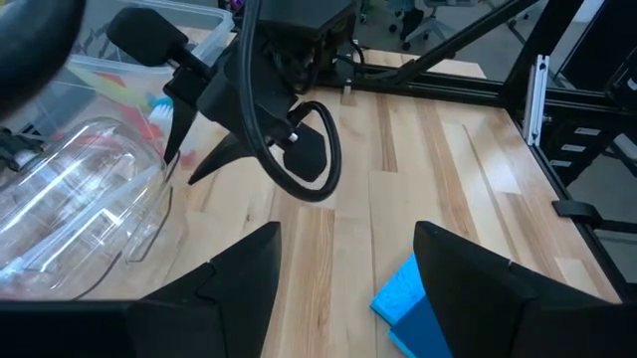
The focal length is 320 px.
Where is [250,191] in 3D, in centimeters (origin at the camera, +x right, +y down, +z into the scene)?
(-8.8, 1.2, 40.4)

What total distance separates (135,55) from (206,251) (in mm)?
199

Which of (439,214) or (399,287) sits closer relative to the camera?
(399,287)

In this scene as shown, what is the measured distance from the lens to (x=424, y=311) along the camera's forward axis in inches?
11.38

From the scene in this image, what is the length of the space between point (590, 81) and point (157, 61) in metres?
2.941

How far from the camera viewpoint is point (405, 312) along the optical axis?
292mm

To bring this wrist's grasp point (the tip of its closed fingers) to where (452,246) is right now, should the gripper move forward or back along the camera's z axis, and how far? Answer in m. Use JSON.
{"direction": "back", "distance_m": 0.025}

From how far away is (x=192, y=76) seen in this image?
0.254m

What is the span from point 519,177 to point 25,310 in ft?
1.781

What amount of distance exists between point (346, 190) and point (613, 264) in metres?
0.324

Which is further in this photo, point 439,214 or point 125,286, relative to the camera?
point 439,214

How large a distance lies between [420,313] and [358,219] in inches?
5.23

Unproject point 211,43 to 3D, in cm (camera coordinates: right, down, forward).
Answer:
(-12.4, -15.7, 36.3)

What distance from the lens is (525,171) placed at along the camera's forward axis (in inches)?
19.00

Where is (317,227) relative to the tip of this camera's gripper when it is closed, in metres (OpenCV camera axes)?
(-0.014, 0.034, 0.267)

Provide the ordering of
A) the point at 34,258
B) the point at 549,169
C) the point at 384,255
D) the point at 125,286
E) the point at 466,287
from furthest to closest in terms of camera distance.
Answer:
1. the point at 549,169
2. the point at 384,255
3. the point at 125,286
4. the point at 34,258
5. the point at 466,287

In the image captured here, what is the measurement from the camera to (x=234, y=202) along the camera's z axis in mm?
390

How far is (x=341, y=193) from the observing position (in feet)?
1.369

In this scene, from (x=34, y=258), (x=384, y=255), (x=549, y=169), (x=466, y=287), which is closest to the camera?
(x=466, y=287)

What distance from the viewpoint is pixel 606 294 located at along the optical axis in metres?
0.347

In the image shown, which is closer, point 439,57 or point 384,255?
point 384,255

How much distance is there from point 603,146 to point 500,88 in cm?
25.1

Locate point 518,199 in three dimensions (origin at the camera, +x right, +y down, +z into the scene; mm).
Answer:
(270, 24, 438)

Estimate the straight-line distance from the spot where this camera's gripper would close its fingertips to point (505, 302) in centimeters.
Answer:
5.4

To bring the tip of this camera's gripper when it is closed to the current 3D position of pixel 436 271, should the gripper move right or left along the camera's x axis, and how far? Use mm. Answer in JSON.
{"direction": "right", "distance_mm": 22}

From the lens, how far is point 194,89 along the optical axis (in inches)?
10.15

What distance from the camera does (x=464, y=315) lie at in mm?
77
